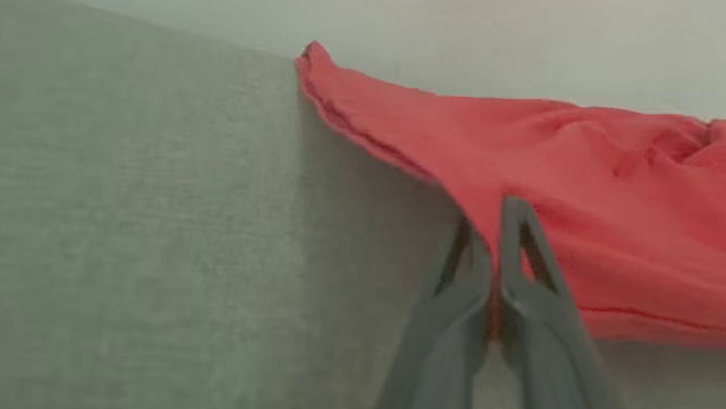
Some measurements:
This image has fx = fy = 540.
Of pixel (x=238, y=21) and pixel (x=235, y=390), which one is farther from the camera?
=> Pixel (x=238, y=21)
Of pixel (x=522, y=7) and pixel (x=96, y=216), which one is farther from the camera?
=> Pixel (x=522, y=7)
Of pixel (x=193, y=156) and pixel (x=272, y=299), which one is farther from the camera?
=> Pixel (x=193, y=156)
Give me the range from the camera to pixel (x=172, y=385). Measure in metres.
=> 0.135 meters
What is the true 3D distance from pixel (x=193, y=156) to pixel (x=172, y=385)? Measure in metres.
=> 0.092 meters
